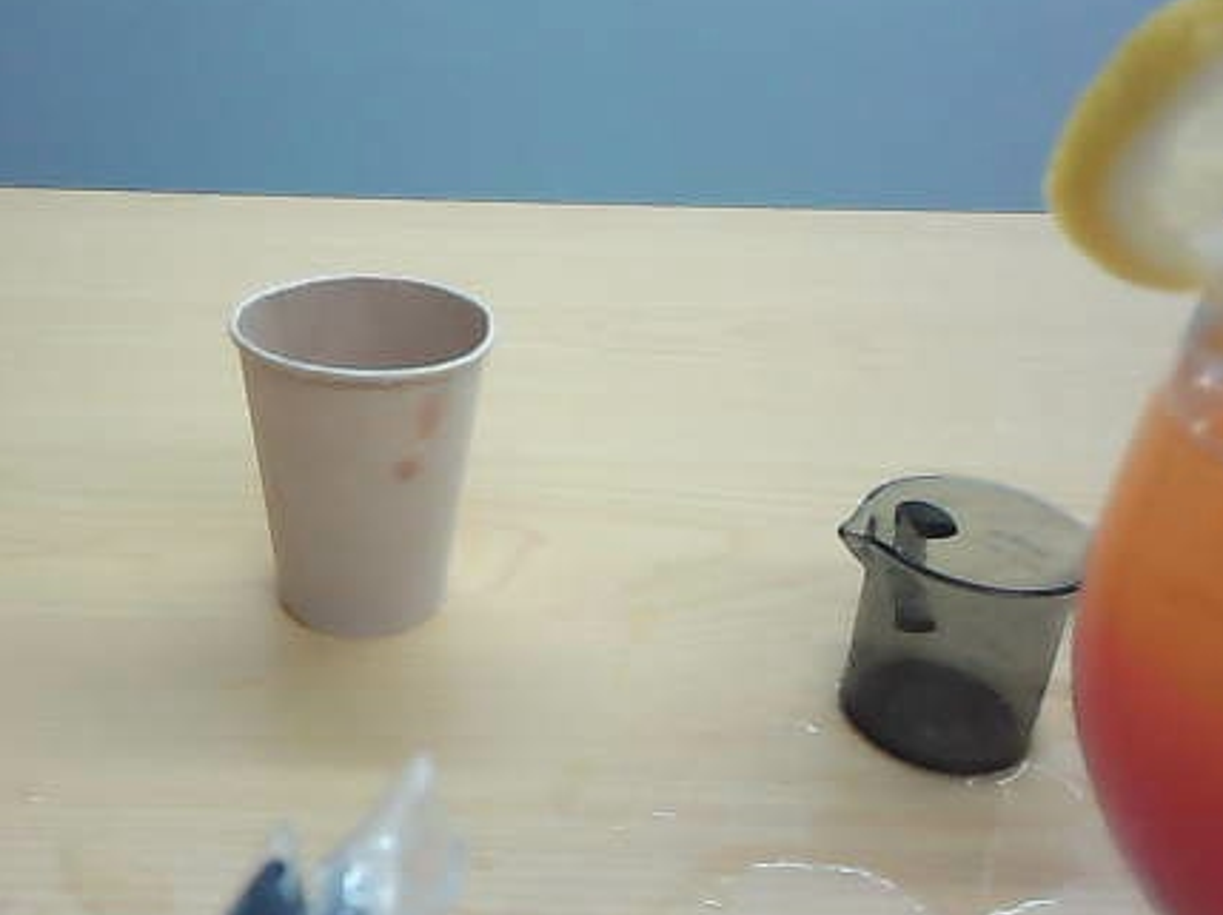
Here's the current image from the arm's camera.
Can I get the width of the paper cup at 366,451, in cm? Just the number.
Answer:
6.0
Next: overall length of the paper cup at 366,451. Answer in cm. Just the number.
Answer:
11.2
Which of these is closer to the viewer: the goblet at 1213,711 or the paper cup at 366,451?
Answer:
goblet
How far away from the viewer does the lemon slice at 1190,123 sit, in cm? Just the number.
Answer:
14.8
